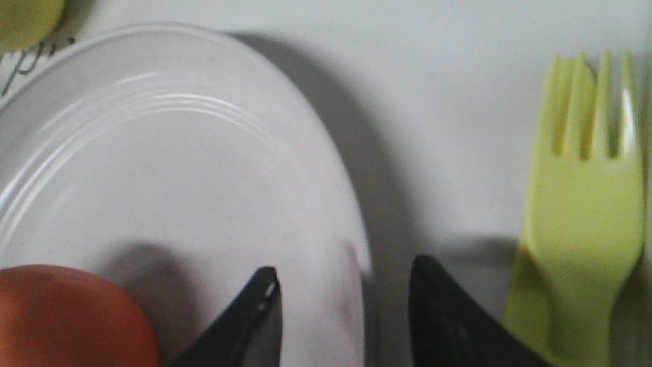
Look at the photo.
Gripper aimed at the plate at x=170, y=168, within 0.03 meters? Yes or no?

No.

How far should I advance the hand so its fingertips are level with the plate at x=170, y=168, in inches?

2.7

